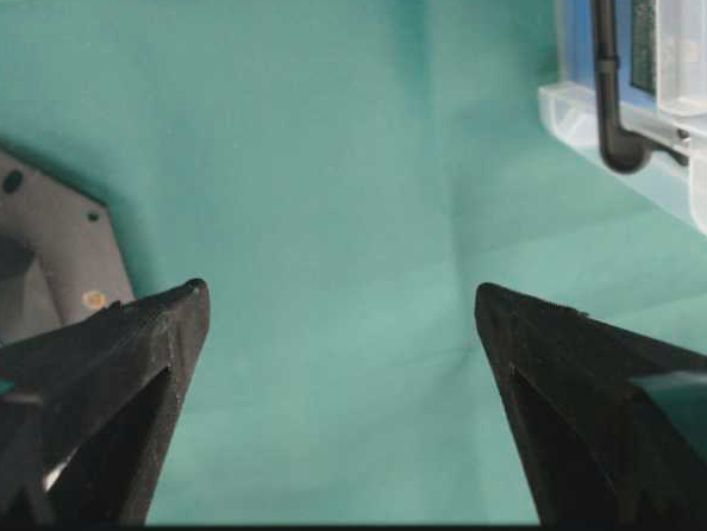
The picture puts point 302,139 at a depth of 0.398 meters.
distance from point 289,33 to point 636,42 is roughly 0.161 meters
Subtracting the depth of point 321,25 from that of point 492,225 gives 0.064 meters.
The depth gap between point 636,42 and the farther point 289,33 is 0.050 meters.
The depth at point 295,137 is 0.397 meters.
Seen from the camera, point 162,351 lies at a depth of 0.134 meters.
